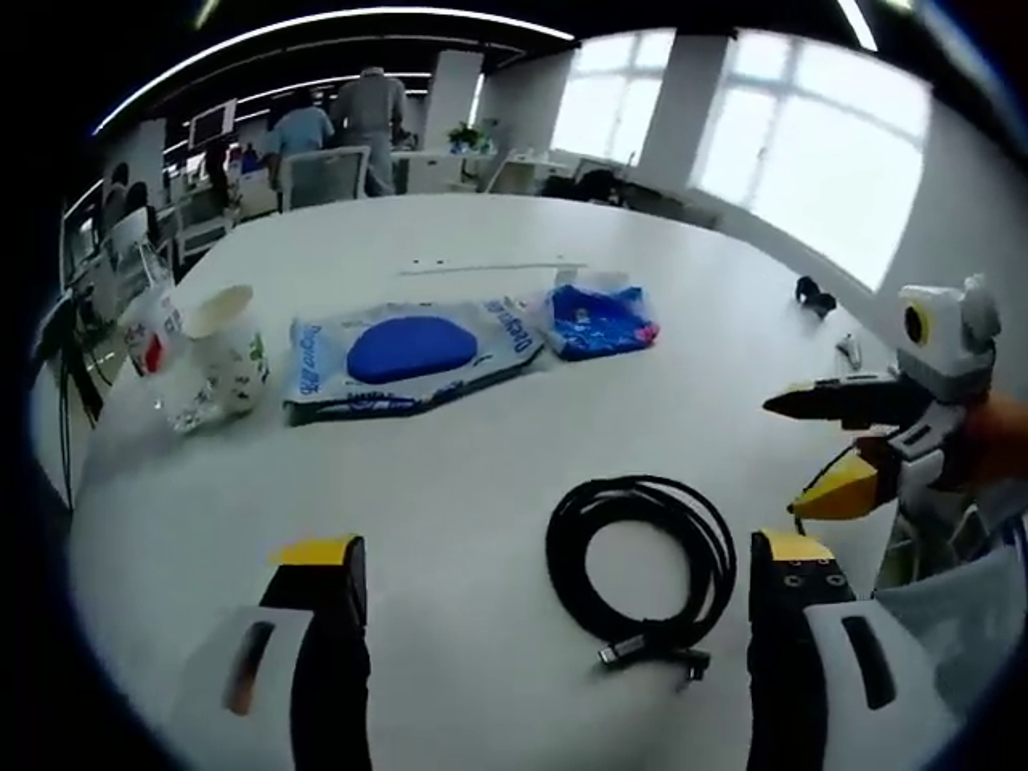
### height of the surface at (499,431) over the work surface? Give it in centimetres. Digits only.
0.0

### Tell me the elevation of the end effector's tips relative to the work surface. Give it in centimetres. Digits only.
5.8

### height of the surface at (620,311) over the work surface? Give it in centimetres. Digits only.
1.8

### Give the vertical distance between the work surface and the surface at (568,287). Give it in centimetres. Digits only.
4.7

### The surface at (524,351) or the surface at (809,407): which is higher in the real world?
surface at (809,407)

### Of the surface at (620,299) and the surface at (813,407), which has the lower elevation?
surface at (620,299)

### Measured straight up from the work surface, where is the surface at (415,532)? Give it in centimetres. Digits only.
0.0

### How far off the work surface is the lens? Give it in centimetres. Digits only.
17.8

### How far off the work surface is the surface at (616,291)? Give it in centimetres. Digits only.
3.5

